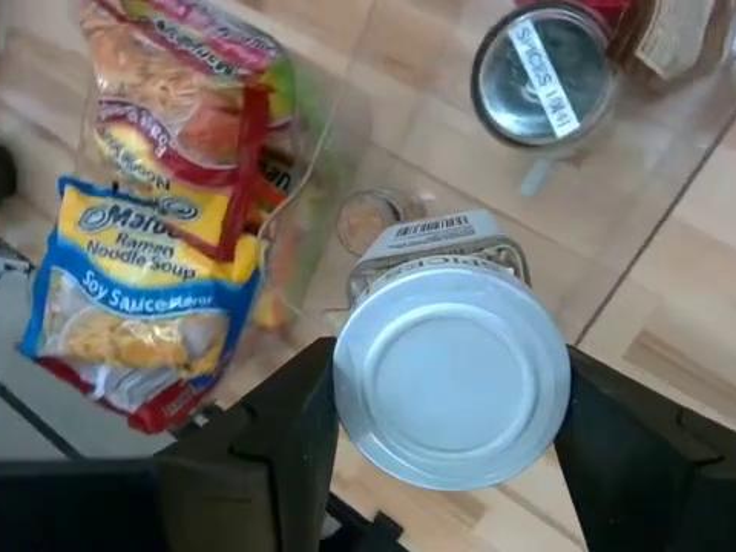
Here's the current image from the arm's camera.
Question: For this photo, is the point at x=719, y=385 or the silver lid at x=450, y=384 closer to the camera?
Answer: the silver lid at x=450, y=384

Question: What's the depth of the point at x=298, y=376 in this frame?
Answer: 3.4 inches

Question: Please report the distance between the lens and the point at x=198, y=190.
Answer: 11.4 inches

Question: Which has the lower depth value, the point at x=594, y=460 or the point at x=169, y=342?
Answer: the point at x=594, y=460

